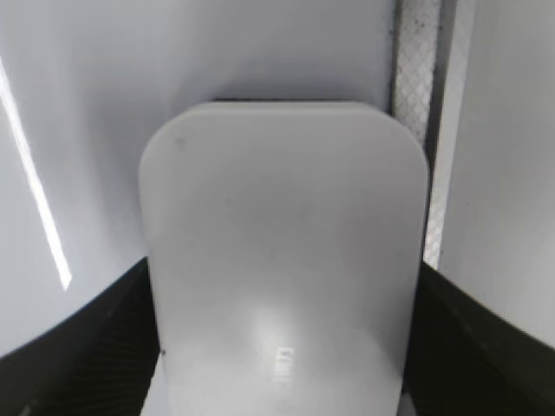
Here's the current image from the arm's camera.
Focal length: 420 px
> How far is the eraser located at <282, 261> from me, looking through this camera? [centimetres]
9.3
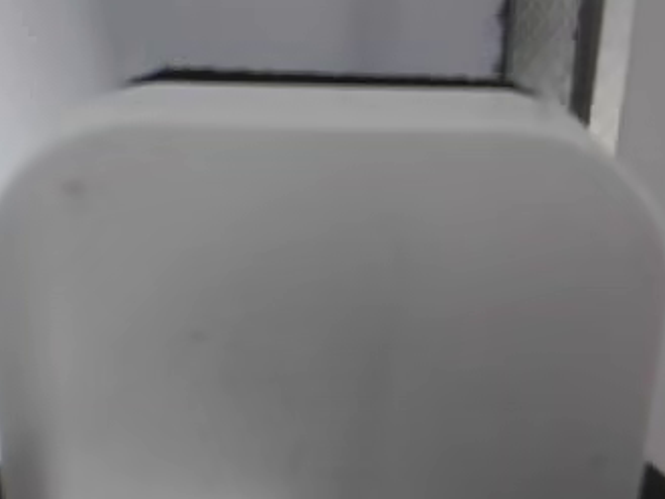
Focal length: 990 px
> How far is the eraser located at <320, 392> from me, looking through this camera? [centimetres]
8.9
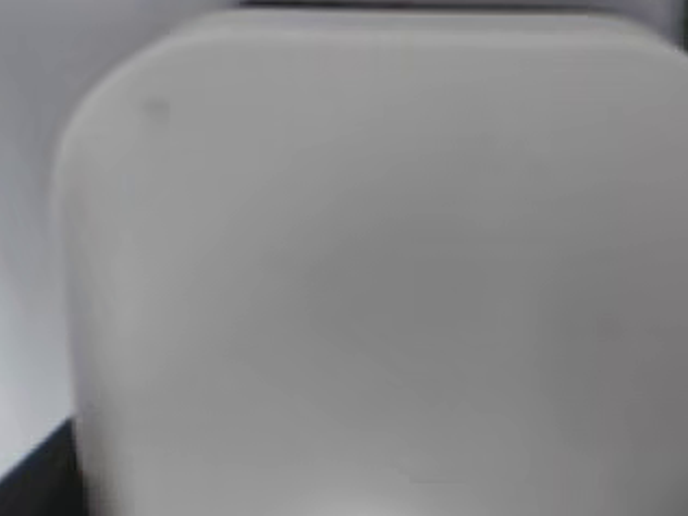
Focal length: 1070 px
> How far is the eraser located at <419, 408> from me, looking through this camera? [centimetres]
9.4
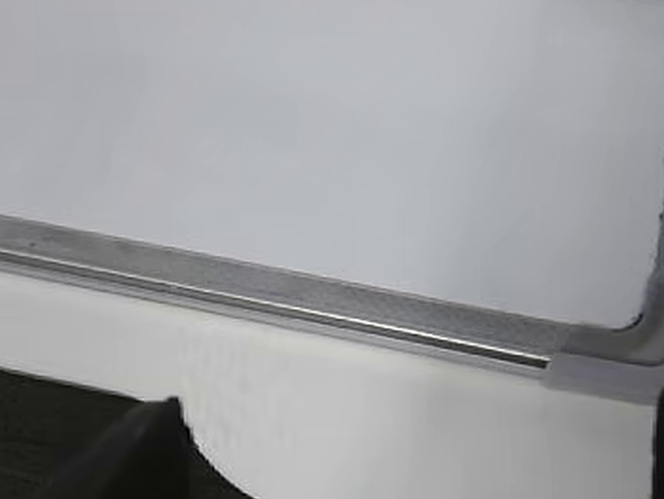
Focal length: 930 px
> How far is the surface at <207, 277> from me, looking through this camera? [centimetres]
32.4
